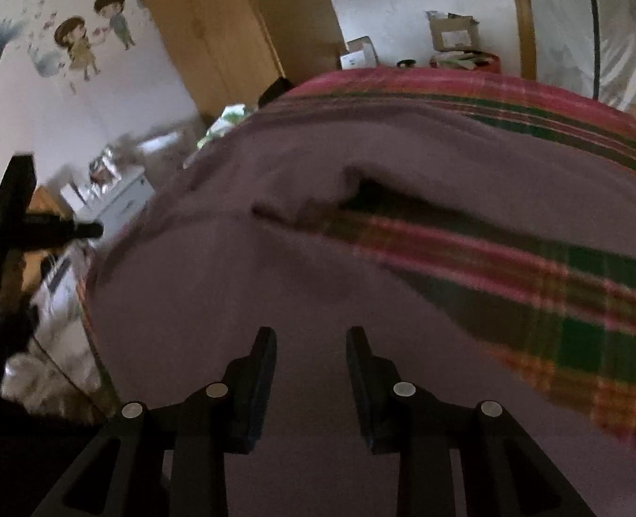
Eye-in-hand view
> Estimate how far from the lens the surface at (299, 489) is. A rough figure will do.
115 mm
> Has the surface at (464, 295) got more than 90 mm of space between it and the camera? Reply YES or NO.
YES
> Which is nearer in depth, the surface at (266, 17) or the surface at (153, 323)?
the surface at (153, 323)
